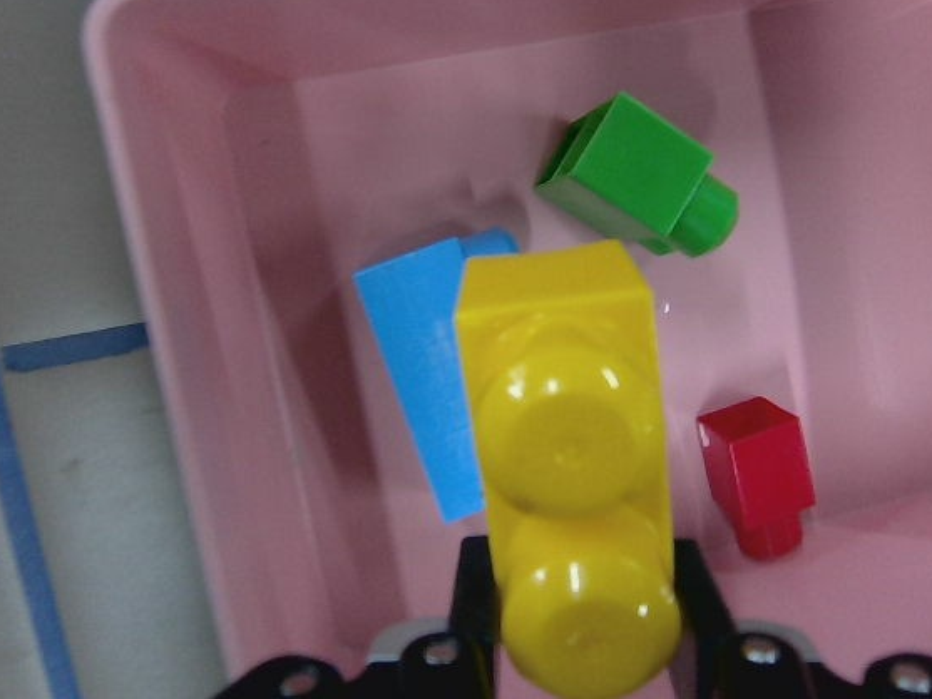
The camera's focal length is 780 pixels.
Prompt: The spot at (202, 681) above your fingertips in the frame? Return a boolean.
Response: false

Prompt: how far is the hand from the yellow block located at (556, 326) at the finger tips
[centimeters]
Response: about 5.9 centimeters

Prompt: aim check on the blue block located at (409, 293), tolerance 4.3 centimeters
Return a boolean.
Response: false

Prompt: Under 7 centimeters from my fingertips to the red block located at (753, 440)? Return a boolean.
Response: false

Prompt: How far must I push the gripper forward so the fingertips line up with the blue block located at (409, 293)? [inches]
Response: about 4.5 inches

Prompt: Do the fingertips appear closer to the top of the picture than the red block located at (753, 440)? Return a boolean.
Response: false

